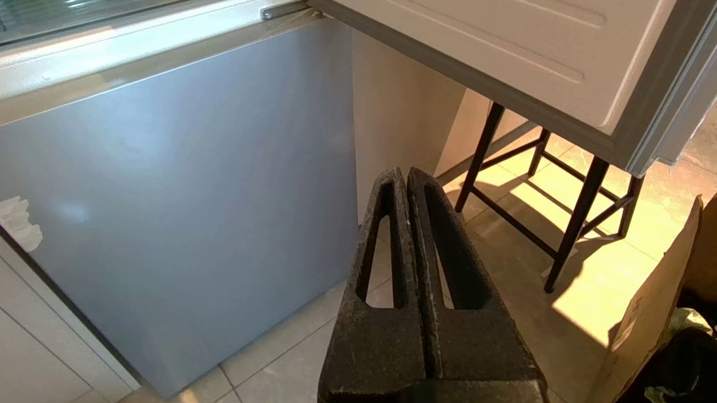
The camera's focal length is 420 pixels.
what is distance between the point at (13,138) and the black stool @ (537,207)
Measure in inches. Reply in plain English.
Approximately 55.1 inches.
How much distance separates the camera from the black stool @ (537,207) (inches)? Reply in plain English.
The black stool @ (537,207) sits about 57.1 inches away.
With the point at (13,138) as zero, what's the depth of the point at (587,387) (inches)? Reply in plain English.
It's 19.5 inches farther away.
